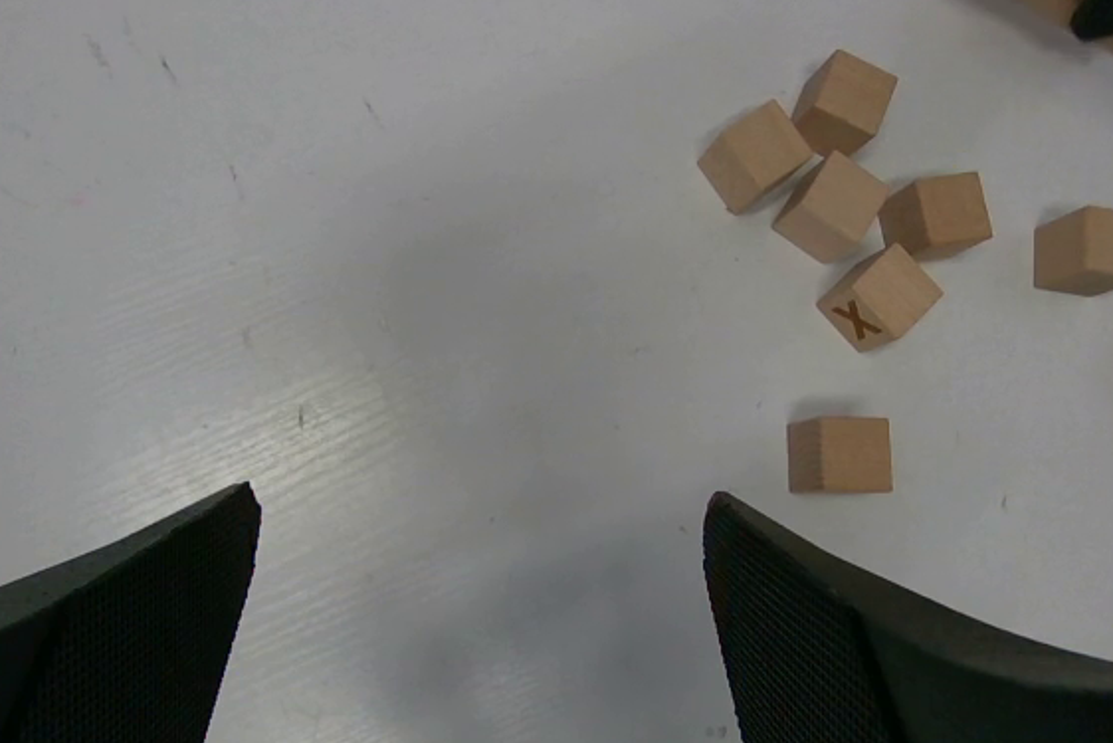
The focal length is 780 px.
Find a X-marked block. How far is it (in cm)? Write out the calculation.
Location: (884, 300)
Edge pixels: (854, 270), (906, 329)
Apparent span = √((906 − 854)² + (329 − 270)²) = 79 px
Real span ≈ 3.2 cm
Depth = focal length × real span / apparent span = 780 × 3.2 / 79 = 31.6 cm
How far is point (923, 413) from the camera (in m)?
0.34
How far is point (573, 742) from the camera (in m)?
0.31
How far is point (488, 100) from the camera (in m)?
0.34
